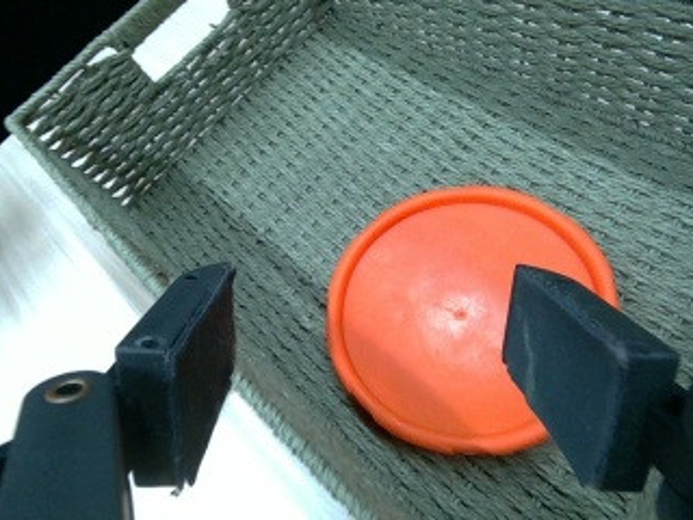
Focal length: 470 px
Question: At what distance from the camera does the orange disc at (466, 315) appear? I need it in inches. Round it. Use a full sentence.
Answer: The z-distance from the camera to the orange disc at (466, 315) is 10 inches.

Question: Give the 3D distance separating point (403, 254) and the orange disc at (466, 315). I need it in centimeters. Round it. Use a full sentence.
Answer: The direct distance between point (403, 254) and the orange disc at (466, 315) works out to 5 centimeters.

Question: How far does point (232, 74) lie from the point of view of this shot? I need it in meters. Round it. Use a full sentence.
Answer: Point (232, 74) appears at a camera distance of 0.38 meters.

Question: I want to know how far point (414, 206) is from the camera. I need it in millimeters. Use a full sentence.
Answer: The camera is separated from point (414, 206) by 285 millimeters.

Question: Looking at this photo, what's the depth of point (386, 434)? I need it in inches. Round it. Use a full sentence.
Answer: Seen from the camera, point (386, 434) lies at a depth of 10 inches.

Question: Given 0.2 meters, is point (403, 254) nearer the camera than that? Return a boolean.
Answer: false

